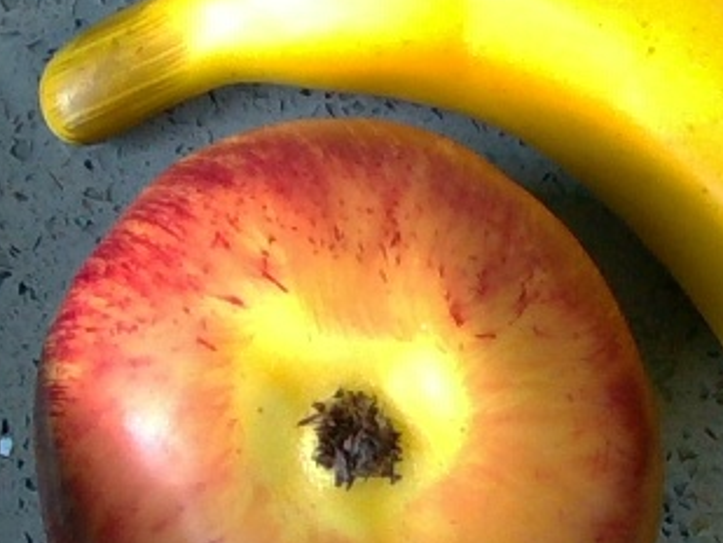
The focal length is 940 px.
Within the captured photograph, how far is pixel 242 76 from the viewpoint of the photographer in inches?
5.62

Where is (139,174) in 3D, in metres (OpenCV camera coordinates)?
(-0.036, -0.016, 0.150)

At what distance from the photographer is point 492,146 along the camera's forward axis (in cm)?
15.8

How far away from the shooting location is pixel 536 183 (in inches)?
6.25

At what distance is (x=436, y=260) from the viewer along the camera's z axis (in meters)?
0.089

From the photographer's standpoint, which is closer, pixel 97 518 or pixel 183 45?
pixel 97 518

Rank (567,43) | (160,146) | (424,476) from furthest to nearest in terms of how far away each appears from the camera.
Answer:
(160,146), (567,43), (424,476)

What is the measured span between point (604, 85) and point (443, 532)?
7.0 centimetres

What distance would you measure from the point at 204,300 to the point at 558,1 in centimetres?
7.1

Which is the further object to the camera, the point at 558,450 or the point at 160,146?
the point at 160,146

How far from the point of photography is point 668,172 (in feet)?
0.424

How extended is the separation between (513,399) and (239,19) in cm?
7.5

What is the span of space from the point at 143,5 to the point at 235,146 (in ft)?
0.175

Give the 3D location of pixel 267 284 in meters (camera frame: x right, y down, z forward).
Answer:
(-0.009, 0.001, 0.085)

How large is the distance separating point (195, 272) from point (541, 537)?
3.8cm

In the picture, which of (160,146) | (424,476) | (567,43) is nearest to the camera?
(424,476)

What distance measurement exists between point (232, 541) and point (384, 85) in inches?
3.12

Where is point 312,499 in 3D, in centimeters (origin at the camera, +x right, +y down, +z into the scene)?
(-0.4, 1.9, 8.2)

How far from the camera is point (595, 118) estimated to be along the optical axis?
0.429 ft

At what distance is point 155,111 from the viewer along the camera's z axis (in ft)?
0.472

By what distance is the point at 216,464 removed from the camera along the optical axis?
0.270 feet

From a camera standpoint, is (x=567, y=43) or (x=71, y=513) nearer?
(x=71, y=513)

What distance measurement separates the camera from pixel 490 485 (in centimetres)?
8.4
